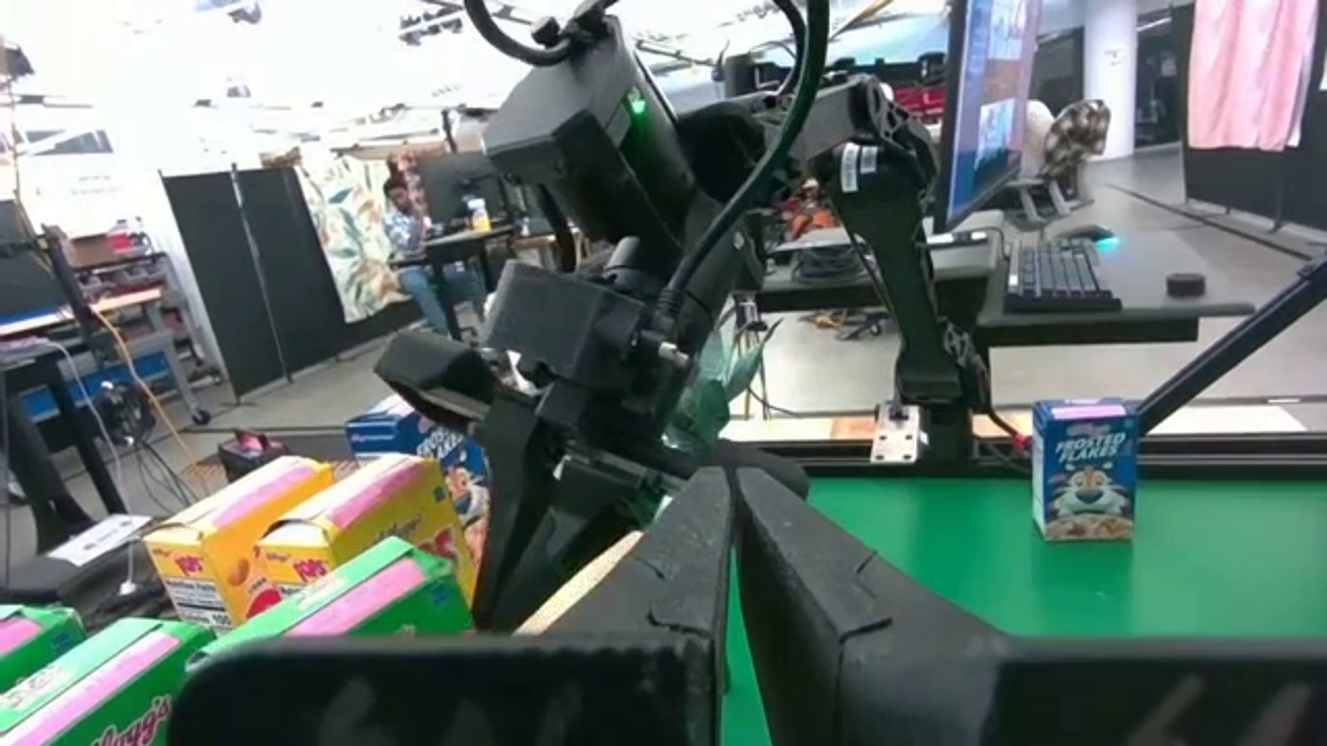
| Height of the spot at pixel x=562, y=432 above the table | 30.8cm |
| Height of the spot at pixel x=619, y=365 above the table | 33.6cm |
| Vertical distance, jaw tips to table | 35.9cm |
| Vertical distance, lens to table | 41.9cm |
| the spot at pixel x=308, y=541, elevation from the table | 28.7cm |
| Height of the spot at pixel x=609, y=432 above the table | 30.5cm |
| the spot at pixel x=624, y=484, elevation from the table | 29.6cm |
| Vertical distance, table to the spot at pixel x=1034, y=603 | 0.0cm |
